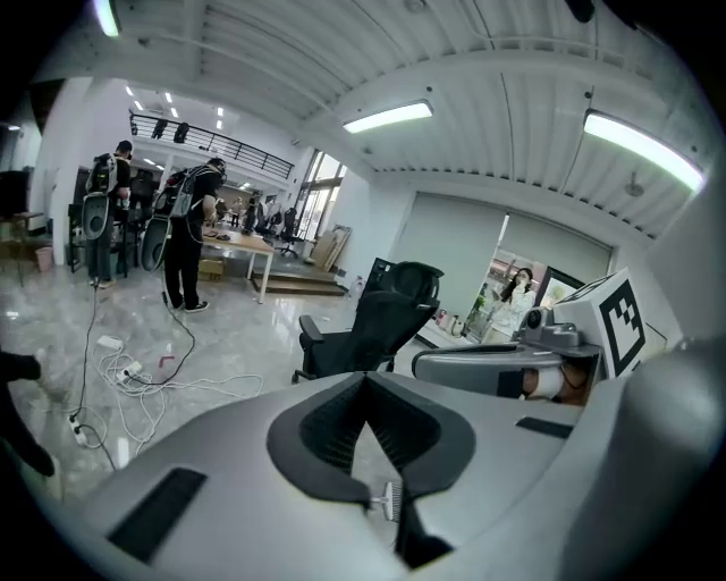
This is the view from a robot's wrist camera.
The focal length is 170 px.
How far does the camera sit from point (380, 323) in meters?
0.8 meters
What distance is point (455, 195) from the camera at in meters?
2.7 meters
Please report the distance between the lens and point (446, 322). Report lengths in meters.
2.6 meters
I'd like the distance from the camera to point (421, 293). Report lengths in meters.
0.7 meters
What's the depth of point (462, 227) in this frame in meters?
2.7 meters
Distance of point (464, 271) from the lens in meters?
2.7 meters
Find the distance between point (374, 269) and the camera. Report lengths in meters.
2.9 meters
